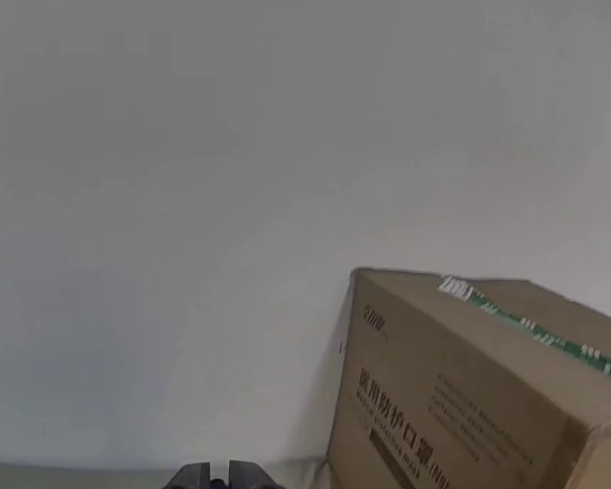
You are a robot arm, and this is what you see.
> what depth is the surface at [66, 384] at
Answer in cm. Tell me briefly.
The distance between the lens and the surface at [66, 384] is 71.1 cm.
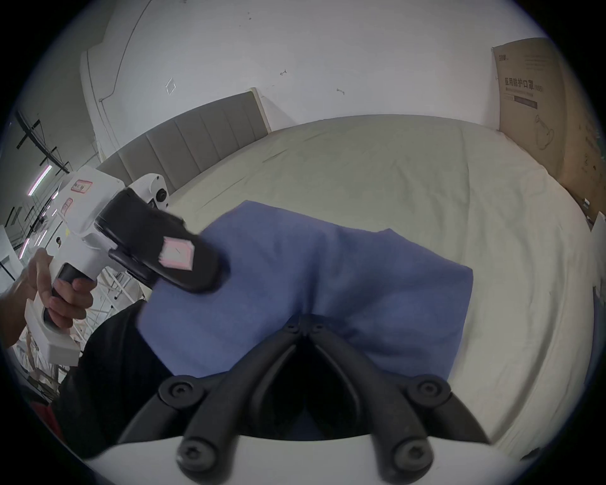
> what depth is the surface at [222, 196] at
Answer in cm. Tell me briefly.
The distance between the lens and the surface at [222, 196] is 38.5 cm.
